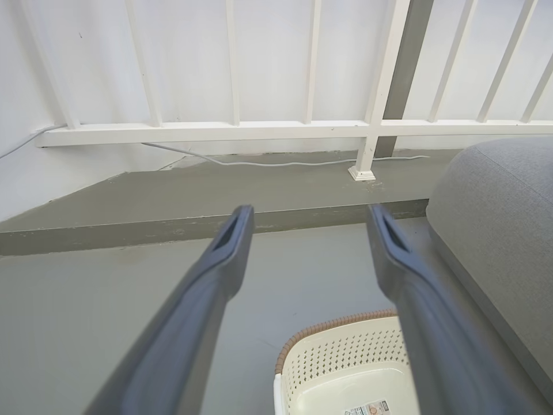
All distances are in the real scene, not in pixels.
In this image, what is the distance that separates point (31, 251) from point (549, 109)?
1.729 m

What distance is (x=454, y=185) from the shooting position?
22.80 inches

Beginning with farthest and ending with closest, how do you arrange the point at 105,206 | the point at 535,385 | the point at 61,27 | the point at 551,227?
the point at 105,206, the point at 61,27, the point at 535,385, the point at 551,227

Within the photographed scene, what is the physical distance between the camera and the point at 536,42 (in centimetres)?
89.5

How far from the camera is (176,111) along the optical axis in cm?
91.9

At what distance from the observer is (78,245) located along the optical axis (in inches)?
28.10

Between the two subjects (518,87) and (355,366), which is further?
(518,87)

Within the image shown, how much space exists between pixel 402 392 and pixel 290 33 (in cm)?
93.9

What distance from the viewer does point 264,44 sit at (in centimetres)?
83.3

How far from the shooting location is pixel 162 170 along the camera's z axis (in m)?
0.886

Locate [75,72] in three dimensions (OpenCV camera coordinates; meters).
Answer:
(-0.465, -0.314, 0.659)

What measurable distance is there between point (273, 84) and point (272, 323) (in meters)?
0.720

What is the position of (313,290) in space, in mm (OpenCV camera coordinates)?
(84, 190, 646)

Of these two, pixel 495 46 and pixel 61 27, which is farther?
pixel 495 46

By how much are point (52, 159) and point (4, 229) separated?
19.0 centimetres

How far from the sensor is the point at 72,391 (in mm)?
488

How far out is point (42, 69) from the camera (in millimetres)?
596

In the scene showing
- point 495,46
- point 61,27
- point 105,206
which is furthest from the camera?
point 495,46

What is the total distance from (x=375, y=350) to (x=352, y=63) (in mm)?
846

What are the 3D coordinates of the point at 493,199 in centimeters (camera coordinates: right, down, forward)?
(40.4, -1.5, 48.4)

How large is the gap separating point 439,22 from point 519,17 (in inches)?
8.97

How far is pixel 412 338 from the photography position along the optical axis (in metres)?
0.068

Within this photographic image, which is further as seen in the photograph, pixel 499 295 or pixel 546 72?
pixel 546 72
